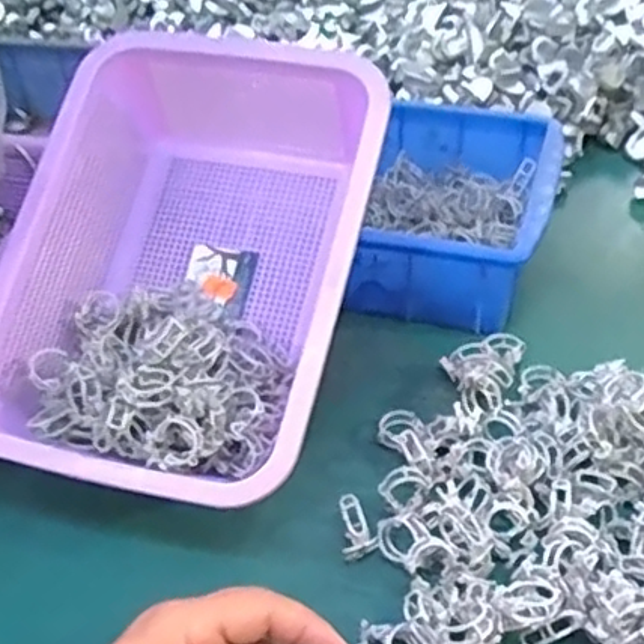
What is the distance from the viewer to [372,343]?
541mm

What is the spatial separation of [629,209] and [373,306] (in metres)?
0.236

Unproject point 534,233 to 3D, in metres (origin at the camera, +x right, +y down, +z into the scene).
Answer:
(0.135, -0.055, 0.535)

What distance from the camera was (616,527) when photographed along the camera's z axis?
42.3cm

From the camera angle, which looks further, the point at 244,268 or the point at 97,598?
the point at 244,268

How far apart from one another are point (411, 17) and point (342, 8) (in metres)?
0.108

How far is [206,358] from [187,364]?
11mm

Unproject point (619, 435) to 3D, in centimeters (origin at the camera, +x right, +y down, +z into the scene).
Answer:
(16.0, 6.1, 44.4)

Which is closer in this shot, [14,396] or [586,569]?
[586,569]

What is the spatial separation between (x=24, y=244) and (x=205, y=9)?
460mm

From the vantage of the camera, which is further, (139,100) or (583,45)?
(583,45)

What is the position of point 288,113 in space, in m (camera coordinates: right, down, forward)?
(-0.021, -0.128, 0.537)

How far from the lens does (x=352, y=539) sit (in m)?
0.426

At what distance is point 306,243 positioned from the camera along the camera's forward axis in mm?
538

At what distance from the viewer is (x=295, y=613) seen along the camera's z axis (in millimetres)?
334

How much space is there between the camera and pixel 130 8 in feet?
2.816

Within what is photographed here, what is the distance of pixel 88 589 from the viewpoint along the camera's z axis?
43.0cm

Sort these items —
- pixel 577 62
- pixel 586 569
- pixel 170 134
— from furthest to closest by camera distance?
pixel 577 62
pixel 170 134
pixel 586 569

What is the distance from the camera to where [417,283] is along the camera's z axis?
541 mm

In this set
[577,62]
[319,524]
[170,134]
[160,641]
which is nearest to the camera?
[160,641]

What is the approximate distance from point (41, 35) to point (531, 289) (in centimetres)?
55.3

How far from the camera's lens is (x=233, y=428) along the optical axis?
42.6 centimetres

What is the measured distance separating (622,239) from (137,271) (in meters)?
0.356
